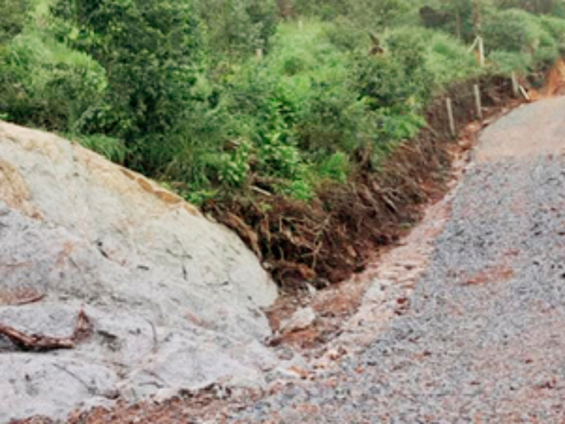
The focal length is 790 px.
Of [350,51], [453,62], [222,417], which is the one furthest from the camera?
[453,62]

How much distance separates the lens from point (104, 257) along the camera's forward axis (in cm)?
821

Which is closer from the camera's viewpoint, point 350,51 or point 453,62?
point 350,51

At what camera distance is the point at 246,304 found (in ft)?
31.7

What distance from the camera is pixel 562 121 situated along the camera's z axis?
23.7 meters

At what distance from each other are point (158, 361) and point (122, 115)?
4.42m

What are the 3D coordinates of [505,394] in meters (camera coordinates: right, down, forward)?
(1.84, 1.53, 7.02)

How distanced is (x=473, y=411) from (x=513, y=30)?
30.2 m

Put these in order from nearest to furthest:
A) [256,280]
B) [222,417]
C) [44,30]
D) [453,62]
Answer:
[222,417], [256,280], [44,30], [453,62]

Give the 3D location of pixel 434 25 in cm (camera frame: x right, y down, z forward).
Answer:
(680, -851, 3706)

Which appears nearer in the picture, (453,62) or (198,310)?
(198,310)

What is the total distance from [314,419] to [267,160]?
6728mm

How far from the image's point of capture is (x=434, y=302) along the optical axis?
10151 mm

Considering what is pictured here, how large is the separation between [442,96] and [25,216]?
60.2 ft

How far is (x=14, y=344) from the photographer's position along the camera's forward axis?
673 cm

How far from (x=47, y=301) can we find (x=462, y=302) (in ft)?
17.1

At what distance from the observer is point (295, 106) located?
14.8 m

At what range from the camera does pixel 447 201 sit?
53.8ft

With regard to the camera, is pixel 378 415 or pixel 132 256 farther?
pixel 132 256

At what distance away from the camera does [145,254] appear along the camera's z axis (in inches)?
349

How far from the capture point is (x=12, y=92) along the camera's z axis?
10.3m

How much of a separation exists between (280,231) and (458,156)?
1135cm

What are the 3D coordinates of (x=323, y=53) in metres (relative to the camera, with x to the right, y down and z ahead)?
(1.14, -4.54, 22.82)
